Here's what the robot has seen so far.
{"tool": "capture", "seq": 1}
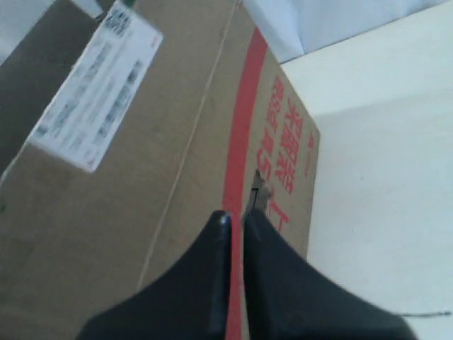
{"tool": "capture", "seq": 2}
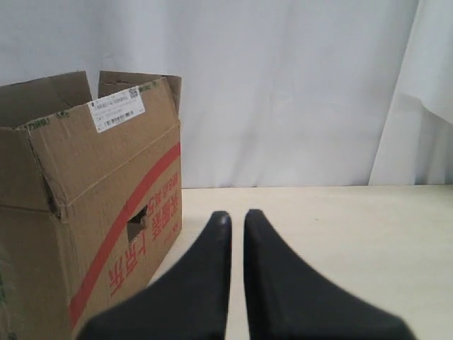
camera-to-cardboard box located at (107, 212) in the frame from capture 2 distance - 33.9 cm
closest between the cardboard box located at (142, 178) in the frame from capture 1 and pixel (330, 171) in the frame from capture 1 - the cardboard box located at (142, 178) in the frame from capture 1
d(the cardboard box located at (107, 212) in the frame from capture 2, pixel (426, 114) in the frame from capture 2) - 64.7 cm
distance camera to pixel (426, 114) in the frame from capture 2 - 70.4 cm
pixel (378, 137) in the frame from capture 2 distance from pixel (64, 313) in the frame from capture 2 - 63.7 cm
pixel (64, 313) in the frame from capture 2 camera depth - 30.1 cm
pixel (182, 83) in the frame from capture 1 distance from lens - 20.3 cm
